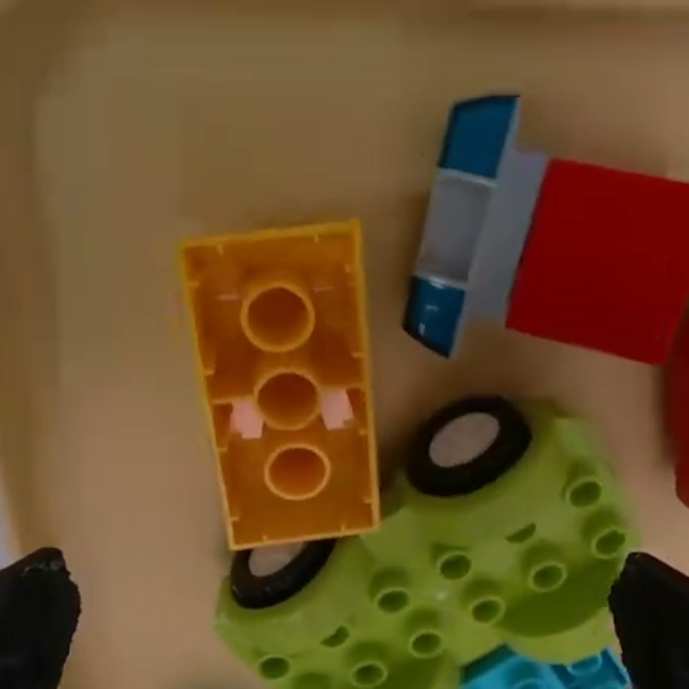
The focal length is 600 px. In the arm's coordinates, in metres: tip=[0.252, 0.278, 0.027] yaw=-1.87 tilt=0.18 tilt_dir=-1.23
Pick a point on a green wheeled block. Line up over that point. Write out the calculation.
Green wheeled block: pixel (433, 600)
Where the gripper would land: (320, 484)
Gap right in the picture ≈ 0.026 m
Gap up in the picture ≈ -0.035 m
Picture right, in the arm's axes = (cos(yaw), sin(yaw)) = (cos(-1.87), sin(-1.87)) = (-0.295, -0.956)
Picture up, in the arm's axes = (-sin(yaw), cos(yaw)) = (0.956, -0.295)
Move = gap right · picture right + gap up · picture up = 0.026 · (-0.295, -0.956) + (-0.035) · (0.956, -0.295) = (-0.041, -0.015) m
Goal = tip + move = (0.252, 0.278) + (-0.041, -0.015) = (0.211, 0.263) m
Distance to move = √((-0.041)² + (-0.015)²) = 0.044 m
Already lined up (within 0.02 m)? 0.044 ≥ 0.02, so no
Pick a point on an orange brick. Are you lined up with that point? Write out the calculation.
Orange brick: pixel (284, 357)
Where the gripper would land: (320, 484)
Gap right in the picture ≈ -0.005 m
Gap up in the picture ≈ 0.028 m
Picture right, in the arm's axes = (cos(yaw), sin(yaw)) = (cos(-1.87), sin(-1.87)) = (-0.295, -0.956)
Picture up, in the arm's axes = (-sin(yaw), cos(yaw)) = (0.956, -0.295)
Move = gap right · picture right + gap up · picture up = -0.005 · (-0.295, -0.956) + 0.028 · (0.956, -0.295) = (0.028, -0.003) m
Goal = tip + move = (0.252, 0.278) + (0.028, -0.003) = (0.280, 0.275) m
Distance to move = √(0.028² + (-0.003)²) = 0.028 m
Lined up (within 0.02 m)? 0.028 ≥ 0.02, so no
